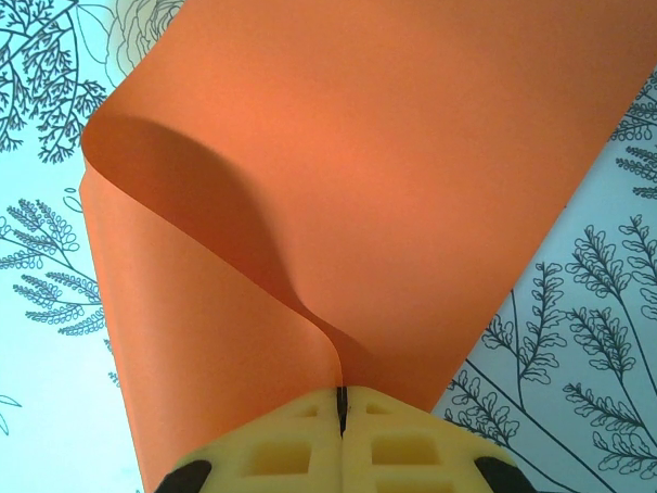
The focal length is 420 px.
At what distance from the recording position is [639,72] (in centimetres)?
8.9

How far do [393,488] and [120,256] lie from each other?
0.242 feet

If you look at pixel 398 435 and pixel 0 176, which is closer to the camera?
pixel 398 435

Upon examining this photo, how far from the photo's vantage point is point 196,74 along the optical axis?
0.10 meters

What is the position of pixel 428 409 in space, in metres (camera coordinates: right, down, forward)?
(0.022, 0.036, 0.093)

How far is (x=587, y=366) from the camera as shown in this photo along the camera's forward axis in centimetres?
9.1

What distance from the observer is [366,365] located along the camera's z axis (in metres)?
0.09

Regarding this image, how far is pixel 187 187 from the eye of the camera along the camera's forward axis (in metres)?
0.10

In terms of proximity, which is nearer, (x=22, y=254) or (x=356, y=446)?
(x=356, y=446)

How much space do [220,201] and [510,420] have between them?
0.08 meters

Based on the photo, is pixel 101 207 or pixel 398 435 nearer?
pixel 398 435

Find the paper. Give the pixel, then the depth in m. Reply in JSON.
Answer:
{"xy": [420, 151], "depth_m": 0.092}

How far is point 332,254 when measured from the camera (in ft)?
0.31

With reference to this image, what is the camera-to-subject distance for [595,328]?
0.298 feet

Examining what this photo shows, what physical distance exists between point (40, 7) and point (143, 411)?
0.10 meters

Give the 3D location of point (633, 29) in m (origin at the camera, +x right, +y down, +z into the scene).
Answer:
(0.065, -0.046, 0.089)

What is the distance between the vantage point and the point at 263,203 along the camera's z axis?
9.7 cm
